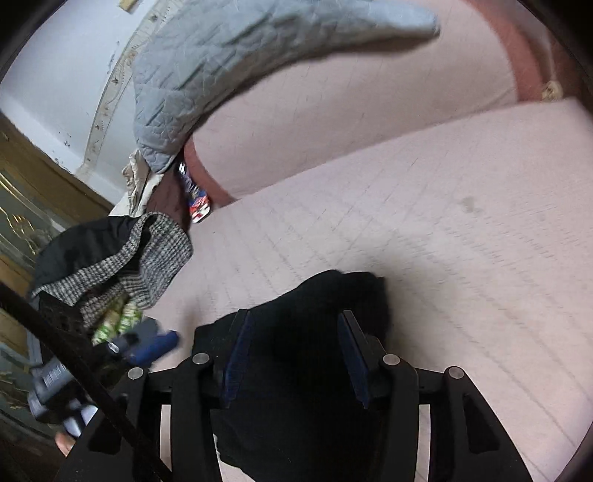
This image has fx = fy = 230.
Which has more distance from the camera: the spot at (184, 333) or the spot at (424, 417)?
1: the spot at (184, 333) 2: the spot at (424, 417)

1

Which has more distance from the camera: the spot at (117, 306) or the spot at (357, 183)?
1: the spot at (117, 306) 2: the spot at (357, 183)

1

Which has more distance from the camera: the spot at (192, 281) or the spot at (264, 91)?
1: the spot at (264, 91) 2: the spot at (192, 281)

2

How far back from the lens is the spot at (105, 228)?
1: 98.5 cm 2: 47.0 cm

2

